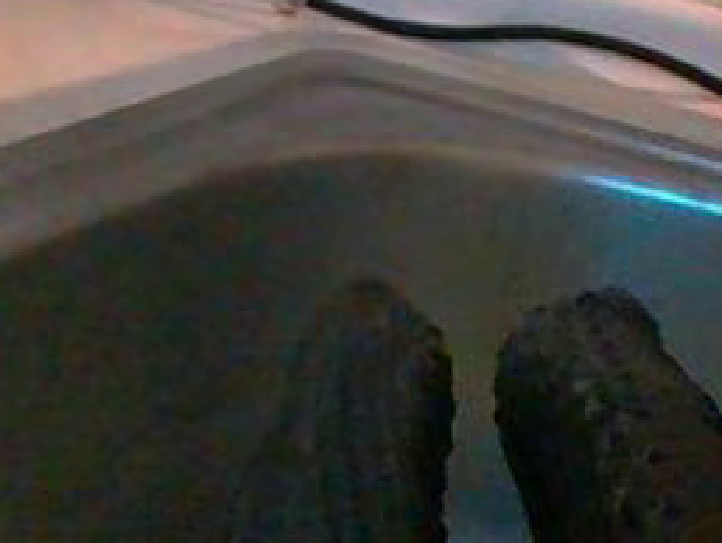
State how much farther from the camera the point at 524,222 is than the point at 698,513. Answer: 27.7 cm
Could you estimate how far the point at 208,88 is from the camera? Answer: 35.4 cm
Tell me the distance from the viewpoint to the point at 60,57. Answer: 36.7 cm
What is the Euclidean distance between the point at 698,513 and the point at 208,88? Answer: 30.4 cm
Is it the case that the point at 43,188 lies farther from the camera than the point at 48,96? Yes or no? Answer: no
the depth at the point at 538,48? Answer: 42.7 cm
Estimate the distance that separates the point at 60,57 and the point at 538,48. Answer: 17.8 cm
